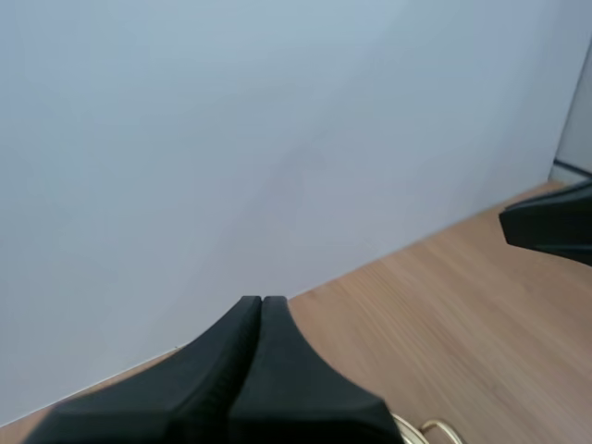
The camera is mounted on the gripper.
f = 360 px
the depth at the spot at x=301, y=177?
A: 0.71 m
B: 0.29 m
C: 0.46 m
C
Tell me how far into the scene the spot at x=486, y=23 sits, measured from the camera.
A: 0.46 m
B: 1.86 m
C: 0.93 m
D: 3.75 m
A
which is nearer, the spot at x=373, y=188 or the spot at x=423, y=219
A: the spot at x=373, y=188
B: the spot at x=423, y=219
A
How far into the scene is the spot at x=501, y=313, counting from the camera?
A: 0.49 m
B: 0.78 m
A
